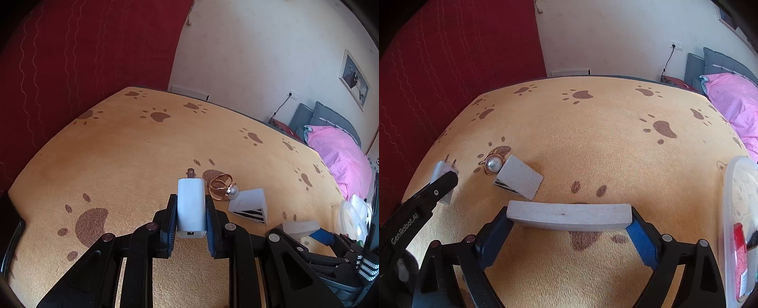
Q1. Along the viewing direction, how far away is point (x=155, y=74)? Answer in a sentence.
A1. Seen from the camera, point (x=155, y=74) lies at a depth of 749 mm.

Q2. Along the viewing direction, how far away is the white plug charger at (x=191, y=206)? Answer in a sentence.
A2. Seen from the camera, the white plug charger at (x=191, y=206) lies at a depth of 101 mm.

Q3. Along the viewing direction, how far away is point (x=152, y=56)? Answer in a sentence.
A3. Seen from the camera, point (x=152, y=56) lies at a depth of 594 mm.

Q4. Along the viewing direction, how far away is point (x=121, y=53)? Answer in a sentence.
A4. Seen from the camera, point (x=121, y=53) lies at a depth of 312 mm.

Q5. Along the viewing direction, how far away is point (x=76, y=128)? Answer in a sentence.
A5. Seen from the camera, point (x=76, y=128) lies at a depth of 193 mm.

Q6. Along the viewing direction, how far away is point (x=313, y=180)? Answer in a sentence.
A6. Seen from the camera, point (x=313, y=180) lies at a depth of 271 mm.

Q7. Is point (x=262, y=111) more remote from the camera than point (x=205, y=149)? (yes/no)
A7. Yes.

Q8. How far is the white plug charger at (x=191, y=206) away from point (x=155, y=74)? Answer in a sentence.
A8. Measured point to point, the white plug charger at (x=191, y=206) and point (x=155, y=74) are 877 mm apart.

